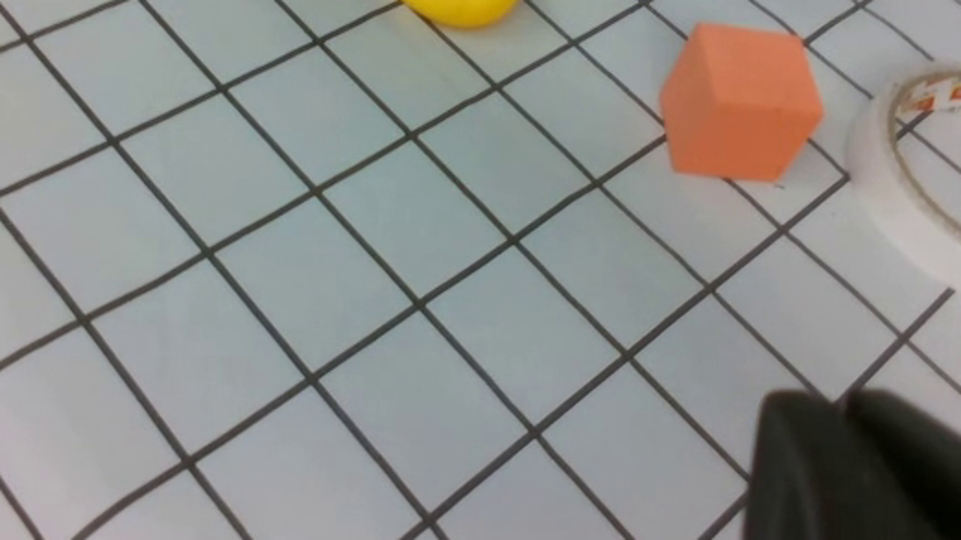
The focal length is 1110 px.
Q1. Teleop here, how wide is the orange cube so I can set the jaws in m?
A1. 0.055

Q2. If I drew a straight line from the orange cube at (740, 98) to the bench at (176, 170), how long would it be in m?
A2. 0.178

